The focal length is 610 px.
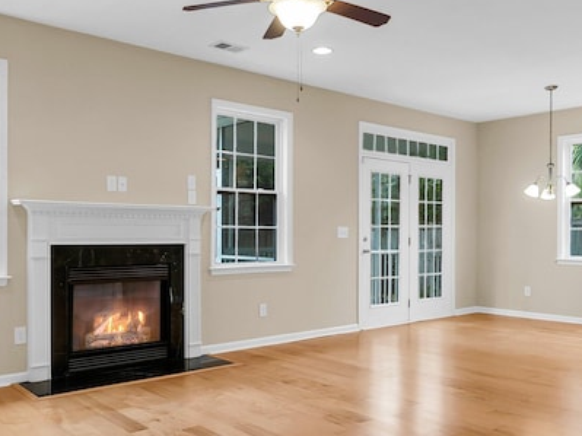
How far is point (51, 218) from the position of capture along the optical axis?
4.55 m

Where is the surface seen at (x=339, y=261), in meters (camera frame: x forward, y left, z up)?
(6.84, -0.53, -0.49)

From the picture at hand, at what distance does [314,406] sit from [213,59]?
3218mm

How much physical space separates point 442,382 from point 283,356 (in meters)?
1.50

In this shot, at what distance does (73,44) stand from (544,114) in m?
5.94

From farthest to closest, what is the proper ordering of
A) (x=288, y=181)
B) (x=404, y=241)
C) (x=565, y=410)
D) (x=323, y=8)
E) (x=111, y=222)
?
(x=404, y=241), (x=288, y=181), (x=111, y=222), (x=565, y=410), (x=323, y=8)

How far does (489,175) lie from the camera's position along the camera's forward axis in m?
8.63

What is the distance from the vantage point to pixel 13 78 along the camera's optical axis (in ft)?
14.8

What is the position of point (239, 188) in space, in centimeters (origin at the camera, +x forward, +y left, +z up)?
(599, 50, 28)

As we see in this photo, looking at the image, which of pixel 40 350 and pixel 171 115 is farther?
pixel 171 115

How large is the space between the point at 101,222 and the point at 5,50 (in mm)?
1444

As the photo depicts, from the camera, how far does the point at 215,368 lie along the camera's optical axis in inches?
199

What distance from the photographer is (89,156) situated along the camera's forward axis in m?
4.86

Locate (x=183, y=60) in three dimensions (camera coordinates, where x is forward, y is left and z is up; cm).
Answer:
(550, 97, 141)

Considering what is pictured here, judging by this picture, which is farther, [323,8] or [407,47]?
[407,47]

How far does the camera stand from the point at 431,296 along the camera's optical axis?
319 inches

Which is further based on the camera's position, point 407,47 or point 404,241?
point 404,241

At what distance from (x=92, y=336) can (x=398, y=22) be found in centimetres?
341

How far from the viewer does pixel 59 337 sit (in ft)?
15.1

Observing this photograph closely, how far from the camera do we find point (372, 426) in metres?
3.61

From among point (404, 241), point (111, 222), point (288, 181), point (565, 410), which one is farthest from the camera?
point (404, 241)

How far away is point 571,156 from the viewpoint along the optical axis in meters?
7.86

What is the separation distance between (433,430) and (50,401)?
8.12 ft
